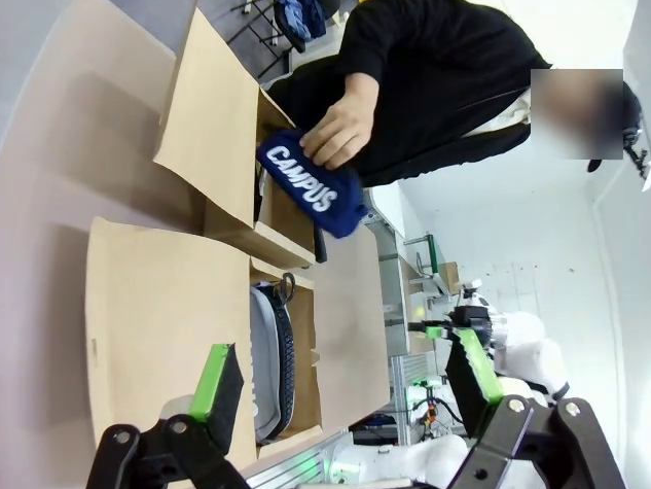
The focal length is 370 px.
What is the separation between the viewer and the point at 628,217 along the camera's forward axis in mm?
2327

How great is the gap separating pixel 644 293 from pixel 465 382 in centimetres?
308.3

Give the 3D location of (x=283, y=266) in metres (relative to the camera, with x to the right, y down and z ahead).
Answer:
(-0.068, 0.035, 0.599)

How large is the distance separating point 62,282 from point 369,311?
0.923 m

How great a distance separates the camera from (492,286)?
309.0 centimetres

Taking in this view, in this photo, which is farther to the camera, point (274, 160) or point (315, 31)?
point (315, 31)

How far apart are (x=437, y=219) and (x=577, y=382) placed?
202.9 centimetres

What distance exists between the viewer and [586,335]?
2515mm

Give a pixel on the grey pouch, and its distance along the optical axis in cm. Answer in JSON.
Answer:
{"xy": [266, 358], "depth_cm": 46.4}

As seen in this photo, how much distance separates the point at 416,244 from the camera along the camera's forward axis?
7.567ft

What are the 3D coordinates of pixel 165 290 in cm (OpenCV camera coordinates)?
(-14.7, 4.2, 32.0)

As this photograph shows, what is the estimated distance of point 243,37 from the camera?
6.835 ft

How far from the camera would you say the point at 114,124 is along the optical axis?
14.44 inches

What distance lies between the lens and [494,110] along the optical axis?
0.704m

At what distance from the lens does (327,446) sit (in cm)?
96.9

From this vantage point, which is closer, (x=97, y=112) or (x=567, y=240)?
(x=97, y=112)

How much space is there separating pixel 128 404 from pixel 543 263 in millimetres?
3416

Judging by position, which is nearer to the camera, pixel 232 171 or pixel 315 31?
pixel 232 171

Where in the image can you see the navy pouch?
(311, 188)
